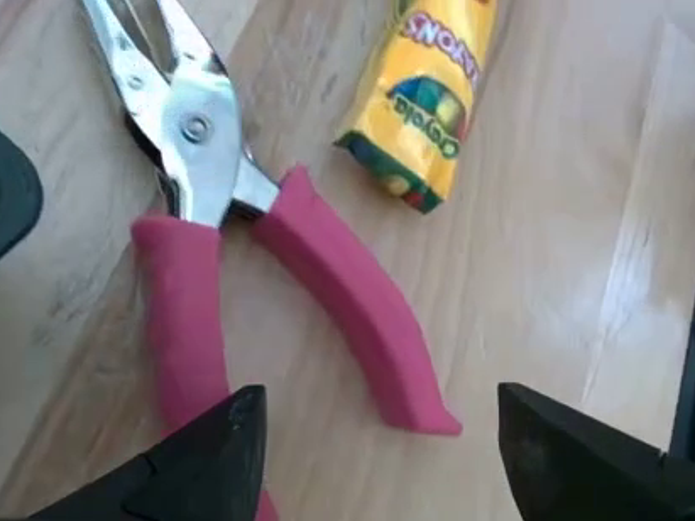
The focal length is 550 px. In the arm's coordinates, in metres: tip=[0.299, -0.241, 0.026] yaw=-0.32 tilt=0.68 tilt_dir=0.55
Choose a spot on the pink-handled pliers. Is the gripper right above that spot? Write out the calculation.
Pink-handled pliers: at (332, 271)
Where the gripper would land: (345, 401)
Error right in the picture ≈ -0.010 m
Error up in the picture ≈ 0.026 m
Picture right, in the arm's axes = (cos(yaw), sin(yaw)) = (cos(-0.32), sin(-0.32)) = (0.949, -0.315)
Picture up, in the arm's axes = (-sin(yaw), cos(yaw)) = (0.315, 0.949)
Move = error right × picture right + error up × picture up = -0.010 × (0.949, -0.315) + 0.026 × (0.315, 0.949) = (-0.001, 0.028) m
Goal = tip + move = (0.299, -0.241) + (-0.001, 0.028) = (0.298, -0.213) m
Length of the move = √((-0.001)² + 0.028²) = 0.028 m
Lined up (within 0.02 m)? 0.028 ≥ 0.02, so no
